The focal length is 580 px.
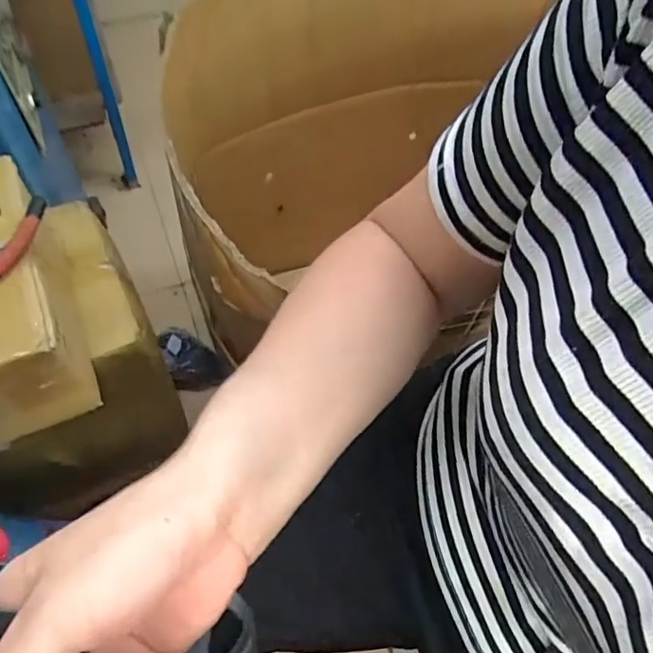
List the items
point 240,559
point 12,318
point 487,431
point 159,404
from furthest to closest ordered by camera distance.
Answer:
point 159,404 → point 12,318 → point 487,431 → point 240,559

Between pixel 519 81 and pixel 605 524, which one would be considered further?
pixel 519 81

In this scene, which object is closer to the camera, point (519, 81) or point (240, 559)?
point (240, 559)

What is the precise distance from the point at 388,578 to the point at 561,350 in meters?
0.30

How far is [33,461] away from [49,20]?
0.85m

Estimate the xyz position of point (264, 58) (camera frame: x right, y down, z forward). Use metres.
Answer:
(-0.096, -0.403, 0.912)

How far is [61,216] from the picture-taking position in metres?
0.68

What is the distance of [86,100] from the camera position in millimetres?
1261

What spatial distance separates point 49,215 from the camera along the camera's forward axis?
675 mm

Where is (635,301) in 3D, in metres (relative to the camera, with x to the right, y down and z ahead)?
(0.101, -0.007, 0.199)

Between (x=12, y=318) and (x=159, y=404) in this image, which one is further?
(x=159, y=404)

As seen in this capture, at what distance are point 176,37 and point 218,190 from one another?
12.57 inches

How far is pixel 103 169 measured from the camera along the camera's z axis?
1.40m

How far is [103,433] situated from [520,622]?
0.56m

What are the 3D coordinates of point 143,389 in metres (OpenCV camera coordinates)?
(-0.227, 0.079, 0.702)

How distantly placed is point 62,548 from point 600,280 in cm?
20.6

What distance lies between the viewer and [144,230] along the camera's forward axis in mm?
1493

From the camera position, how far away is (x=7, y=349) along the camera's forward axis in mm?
443

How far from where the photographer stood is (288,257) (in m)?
1.27

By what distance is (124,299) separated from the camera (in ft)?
2.08

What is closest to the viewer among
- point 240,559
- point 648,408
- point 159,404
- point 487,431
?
point 648,408

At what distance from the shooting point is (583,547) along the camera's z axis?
215mm

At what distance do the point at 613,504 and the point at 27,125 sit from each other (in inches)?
32.44
